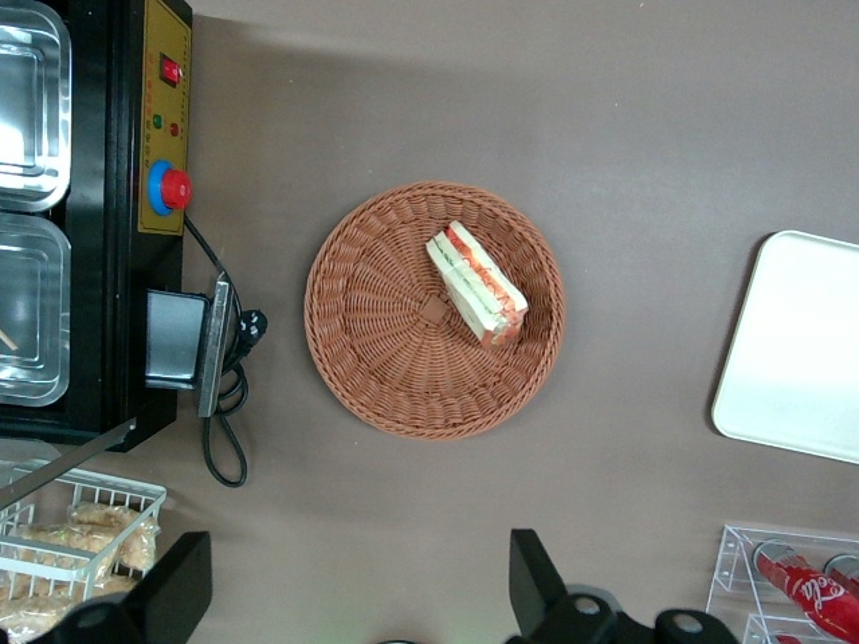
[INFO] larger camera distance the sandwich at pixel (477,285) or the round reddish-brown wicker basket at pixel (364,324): round reddish-brown wicker basket
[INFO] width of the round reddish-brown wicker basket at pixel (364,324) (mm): 294
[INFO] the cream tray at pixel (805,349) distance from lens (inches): 25.3
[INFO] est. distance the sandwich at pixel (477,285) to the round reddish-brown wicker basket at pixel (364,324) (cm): 15.8
